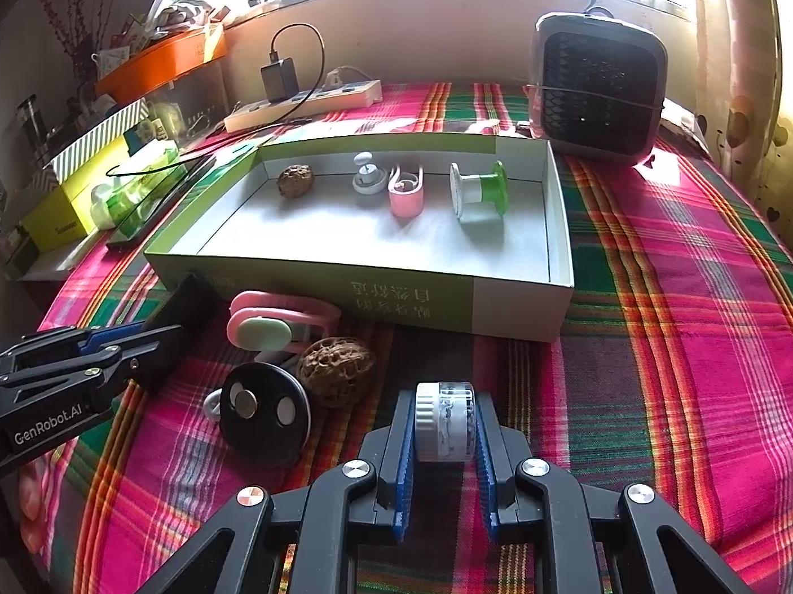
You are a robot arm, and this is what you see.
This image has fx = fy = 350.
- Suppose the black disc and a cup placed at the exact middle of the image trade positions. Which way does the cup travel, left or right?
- left
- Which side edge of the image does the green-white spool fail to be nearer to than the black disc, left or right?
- left
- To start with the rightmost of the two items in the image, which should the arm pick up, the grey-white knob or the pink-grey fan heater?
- the pink-grey fan heater
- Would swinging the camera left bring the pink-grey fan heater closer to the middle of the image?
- no
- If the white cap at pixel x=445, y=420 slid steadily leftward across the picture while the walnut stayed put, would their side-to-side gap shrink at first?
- yes
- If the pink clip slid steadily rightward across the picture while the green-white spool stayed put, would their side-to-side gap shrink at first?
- yes
